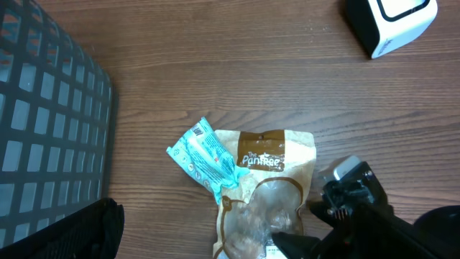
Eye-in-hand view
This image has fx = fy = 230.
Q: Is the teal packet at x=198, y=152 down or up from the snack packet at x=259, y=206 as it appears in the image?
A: up
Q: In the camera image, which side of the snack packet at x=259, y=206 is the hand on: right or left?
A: left
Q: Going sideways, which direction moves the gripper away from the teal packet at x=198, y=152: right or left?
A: right
